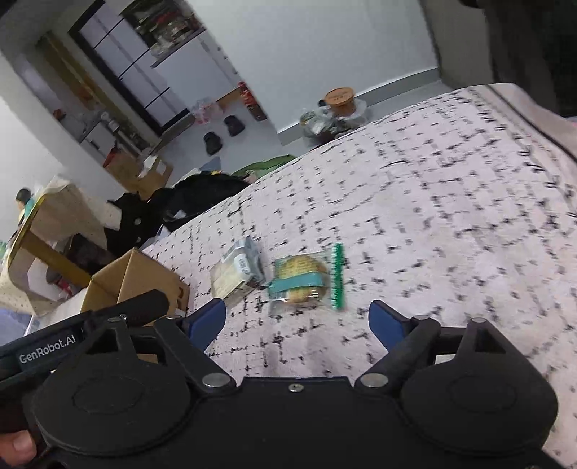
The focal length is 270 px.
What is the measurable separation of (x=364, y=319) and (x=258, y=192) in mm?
232

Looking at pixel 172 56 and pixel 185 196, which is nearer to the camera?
pixel 185 196

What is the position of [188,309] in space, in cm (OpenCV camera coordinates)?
(-14.1, 9.3, 32.4)

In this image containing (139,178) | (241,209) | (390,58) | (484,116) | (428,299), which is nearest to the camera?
(428,299)

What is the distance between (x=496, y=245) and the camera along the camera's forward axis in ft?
0.549

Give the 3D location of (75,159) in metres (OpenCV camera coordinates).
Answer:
(-1.378, -0.491, 1.210)

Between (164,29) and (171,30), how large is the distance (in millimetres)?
242

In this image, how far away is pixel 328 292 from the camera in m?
0.237

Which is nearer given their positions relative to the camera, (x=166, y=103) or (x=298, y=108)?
(x=298, y=108)

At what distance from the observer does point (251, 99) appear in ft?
4.781

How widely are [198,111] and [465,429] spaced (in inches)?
96.79

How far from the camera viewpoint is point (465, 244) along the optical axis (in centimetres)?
18.0

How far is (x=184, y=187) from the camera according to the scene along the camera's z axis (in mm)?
1067

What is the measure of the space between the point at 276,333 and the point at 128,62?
318.9cm

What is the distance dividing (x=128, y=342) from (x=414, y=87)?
145.6 cm

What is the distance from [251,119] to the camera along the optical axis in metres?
1.686

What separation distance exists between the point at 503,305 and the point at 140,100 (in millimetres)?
3360

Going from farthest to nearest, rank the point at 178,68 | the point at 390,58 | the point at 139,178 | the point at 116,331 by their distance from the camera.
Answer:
1. the point at 178,68
2. the point at 139,178
3. the point at 390,58
4. the point at 116,331

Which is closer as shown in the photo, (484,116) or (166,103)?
(484,116)

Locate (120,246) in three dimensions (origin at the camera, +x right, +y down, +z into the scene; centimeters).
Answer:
(-92.8, 4.7, 121.1)

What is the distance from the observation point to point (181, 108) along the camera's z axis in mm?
2591

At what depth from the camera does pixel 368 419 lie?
0.044 meters

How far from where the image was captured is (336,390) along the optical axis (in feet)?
0.178
